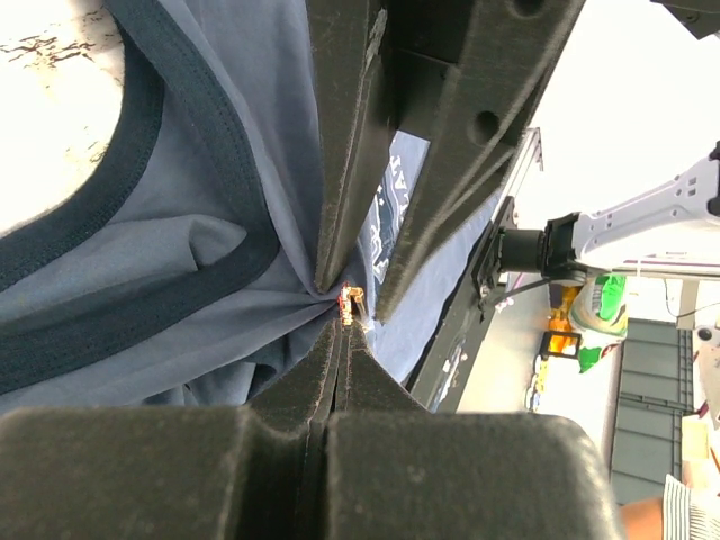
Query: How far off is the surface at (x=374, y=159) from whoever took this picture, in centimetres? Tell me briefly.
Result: The z-distance from the camera to the surface at (x=374, y=159) is 16.1 centimetres.
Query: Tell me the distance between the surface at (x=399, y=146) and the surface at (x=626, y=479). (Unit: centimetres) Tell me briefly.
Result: The distance of the surface at (x=399, y=146) from the surface at (x=626, y=479) is about 237.2 centimetres.
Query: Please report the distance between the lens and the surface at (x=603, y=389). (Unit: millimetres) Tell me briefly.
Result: The camera is separated from the surface at (x=603, y=389) by 2456 millimetres.
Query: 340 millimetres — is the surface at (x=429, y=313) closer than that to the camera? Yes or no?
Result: No.
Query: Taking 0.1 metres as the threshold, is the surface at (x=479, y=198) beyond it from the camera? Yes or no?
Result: Yes.
